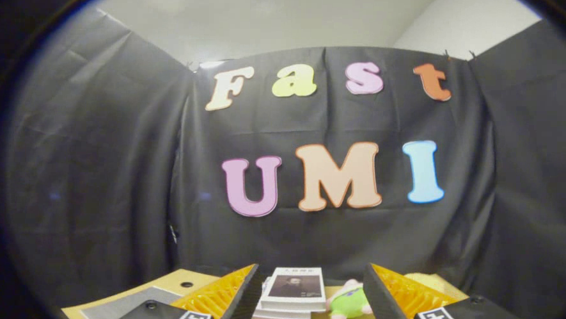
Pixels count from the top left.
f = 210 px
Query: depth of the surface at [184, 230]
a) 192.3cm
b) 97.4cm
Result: b) 97.4cm
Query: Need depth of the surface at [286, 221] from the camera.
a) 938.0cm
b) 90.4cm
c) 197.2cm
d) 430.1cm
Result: b) 90.4cm
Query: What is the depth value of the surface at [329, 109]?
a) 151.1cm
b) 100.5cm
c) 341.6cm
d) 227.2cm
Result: b) 100.5cm
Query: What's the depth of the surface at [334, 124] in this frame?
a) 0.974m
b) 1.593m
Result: a) 0.974m
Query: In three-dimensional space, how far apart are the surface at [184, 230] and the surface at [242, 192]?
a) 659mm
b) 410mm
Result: b) 410mm
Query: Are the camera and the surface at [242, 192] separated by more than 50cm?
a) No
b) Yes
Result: b) Yes
